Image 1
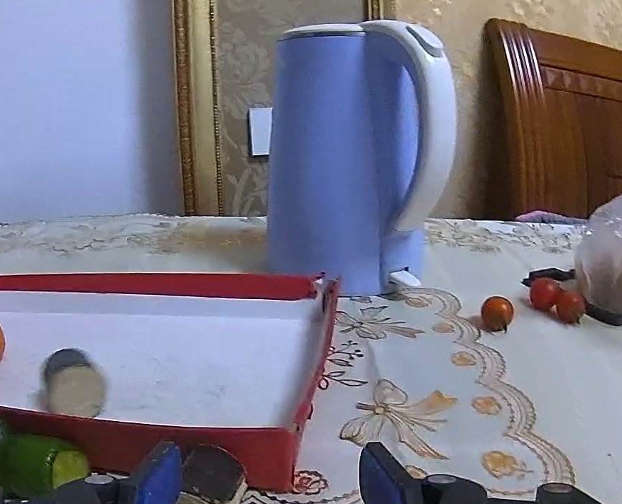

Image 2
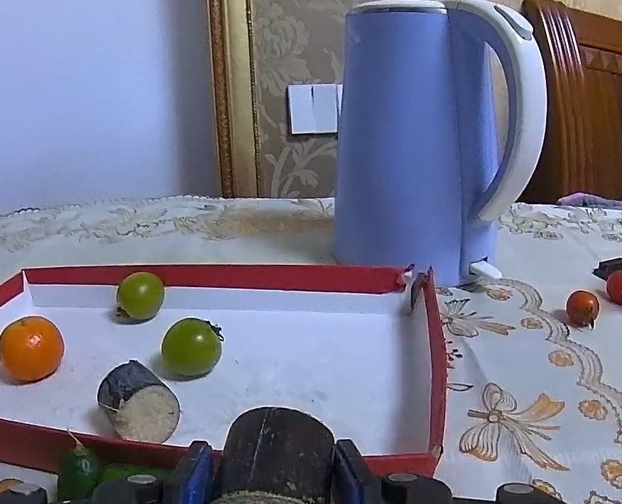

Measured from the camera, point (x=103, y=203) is 28.1 inches away.
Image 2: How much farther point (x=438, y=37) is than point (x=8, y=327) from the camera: 3.2 inches.
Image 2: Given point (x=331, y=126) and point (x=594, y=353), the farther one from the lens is point (x=331, y=126).
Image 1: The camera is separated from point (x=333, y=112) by 16.6 inches.
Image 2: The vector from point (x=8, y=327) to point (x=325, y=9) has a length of 31.4 inches.
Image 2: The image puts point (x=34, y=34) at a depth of 34.8 inches.
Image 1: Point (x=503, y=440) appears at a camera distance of 10.2 inches.
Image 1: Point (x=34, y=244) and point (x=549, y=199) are 37.6 inches apart.
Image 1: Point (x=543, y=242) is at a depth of 24.7 inches.
